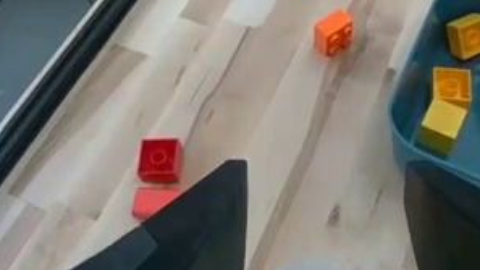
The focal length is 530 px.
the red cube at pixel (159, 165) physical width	3.5 cm
